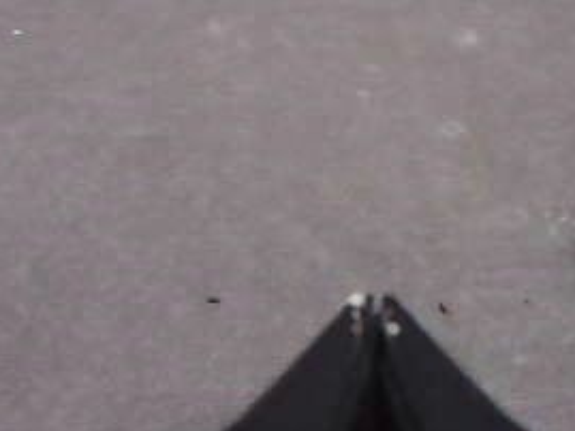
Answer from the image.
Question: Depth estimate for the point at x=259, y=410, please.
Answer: 100 mm

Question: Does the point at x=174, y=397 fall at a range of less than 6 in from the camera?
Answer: no

